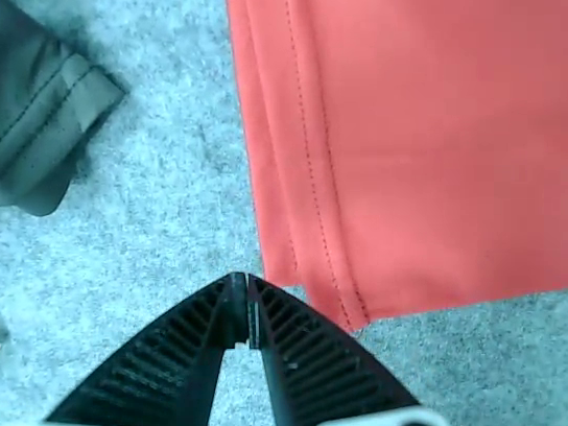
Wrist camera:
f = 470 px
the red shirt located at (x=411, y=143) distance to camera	16.1 centimeters.
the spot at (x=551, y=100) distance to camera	16.0 centimeters.
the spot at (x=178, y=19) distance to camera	14.7 centimeters.
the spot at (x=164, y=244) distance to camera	17.1 centimeters.
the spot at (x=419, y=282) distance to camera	17.5 centimeters.
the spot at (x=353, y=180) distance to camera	16.5 centimeters.
